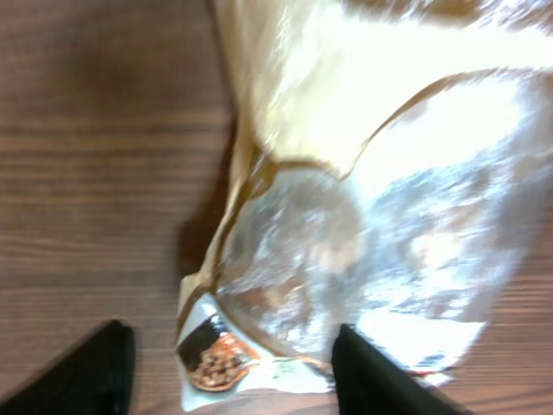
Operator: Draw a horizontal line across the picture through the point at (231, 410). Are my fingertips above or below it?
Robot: above
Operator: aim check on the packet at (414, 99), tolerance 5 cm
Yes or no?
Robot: no
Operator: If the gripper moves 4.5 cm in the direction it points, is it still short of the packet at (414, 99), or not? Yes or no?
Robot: yes
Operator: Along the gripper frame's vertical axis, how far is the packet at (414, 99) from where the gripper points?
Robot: 4.9 cm up
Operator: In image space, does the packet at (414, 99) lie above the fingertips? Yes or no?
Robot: yes
